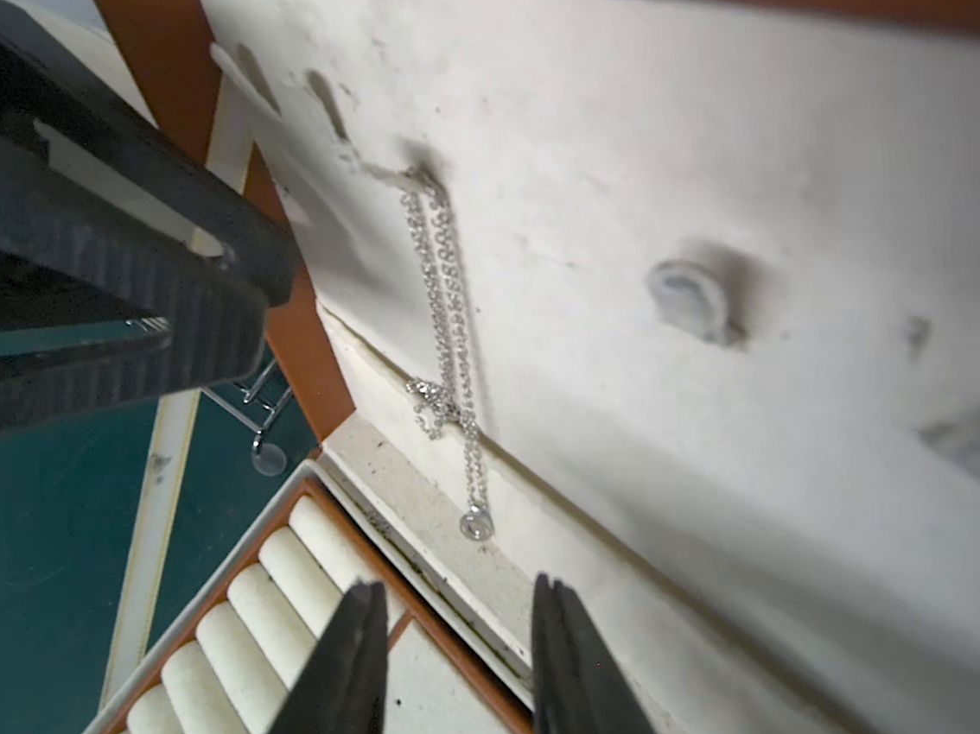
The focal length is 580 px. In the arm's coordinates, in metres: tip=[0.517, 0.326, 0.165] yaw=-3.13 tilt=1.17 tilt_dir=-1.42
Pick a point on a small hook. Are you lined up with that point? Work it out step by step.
Small hook: pixel (417, 173)
Spot straight below the gripper: (576, 714)
Error right in the image ≈ 0.008 m, ignoring height (the point only appears left of the landing spot because of the viewpoint)
Error up in the image ≈ 0.058 m
Image right, in the arm's axes = (cos(yaw), sin(yaw)) = (cos(-3.13), sin(-3.13)) = (-1.000, -0.012)
Image up, in the arm's axes = (-sin(yaw), cos(yaw)) = (0.012, -1.000)
Move = error right × image right + error up × image up = 0.008 × (-1.000, -0.012) + 0.058 × (0.012, -1.000) = (-0.007, -0.058) m
Target = tip + move = (0.517, 0.326) + (-0.007, -0.058) = (0.510, 0.268) m
Distance to move = √((-0.007)² + (-0.058)²) = 0.058 m
Lined up (within 0.02 m)? 0.058 ≥ 0.02, so no
